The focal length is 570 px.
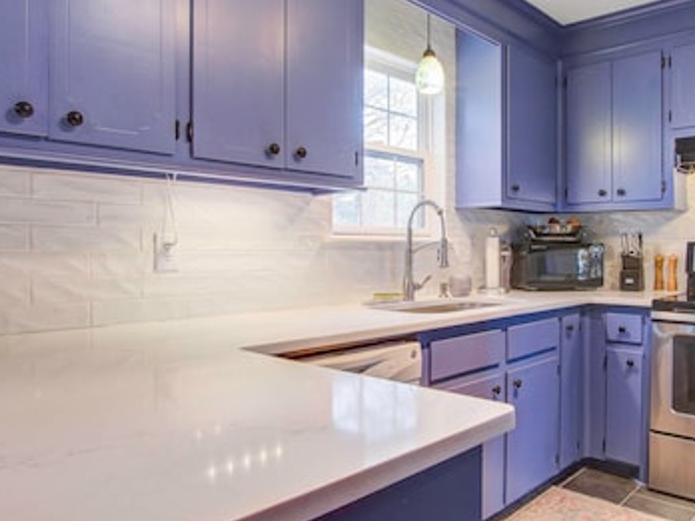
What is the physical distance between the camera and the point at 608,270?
3408 millimetres

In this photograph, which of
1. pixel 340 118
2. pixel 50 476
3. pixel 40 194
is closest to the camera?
pixel 50 476

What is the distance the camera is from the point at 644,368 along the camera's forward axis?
2.64 meters

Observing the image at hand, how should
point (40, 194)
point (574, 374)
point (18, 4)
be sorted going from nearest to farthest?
point (18, 4) < point (40, 194) < point (574, 374)

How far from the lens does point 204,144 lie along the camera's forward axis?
6.00ft

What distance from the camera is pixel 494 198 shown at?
119 inches

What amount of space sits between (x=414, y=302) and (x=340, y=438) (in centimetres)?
190

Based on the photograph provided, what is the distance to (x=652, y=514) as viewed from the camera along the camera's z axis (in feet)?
7.72

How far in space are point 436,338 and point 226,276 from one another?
0.80 meters

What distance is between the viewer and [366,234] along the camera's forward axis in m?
2.78

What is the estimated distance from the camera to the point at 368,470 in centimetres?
64

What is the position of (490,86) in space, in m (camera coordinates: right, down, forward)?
(0.79, -0.95, 3.06)

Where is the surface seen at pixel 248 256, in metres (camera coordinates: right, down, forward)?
(-0.36, -0.01, 2.26)

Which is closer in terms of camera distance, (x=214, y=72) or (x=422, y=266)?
(x=214, y=72)

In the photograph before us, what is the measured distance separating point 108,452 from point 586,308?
2.64 metres

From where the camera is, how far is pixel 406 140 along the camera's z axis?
308cm

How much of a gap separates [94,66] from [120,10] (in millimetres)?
182

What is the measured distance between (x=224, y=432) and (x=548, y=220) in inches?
127

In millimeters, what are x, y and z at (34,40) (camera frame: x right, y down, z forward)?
(-739, -532, 1532)

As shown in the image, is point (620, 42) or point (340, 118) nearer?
point (340, 118)

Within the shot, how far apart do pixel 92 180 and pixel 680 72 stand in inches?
112

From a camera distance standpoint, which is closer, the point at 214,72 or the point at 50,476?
the point at 50,476

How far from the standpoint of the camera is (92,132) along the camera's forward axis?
1630 mm
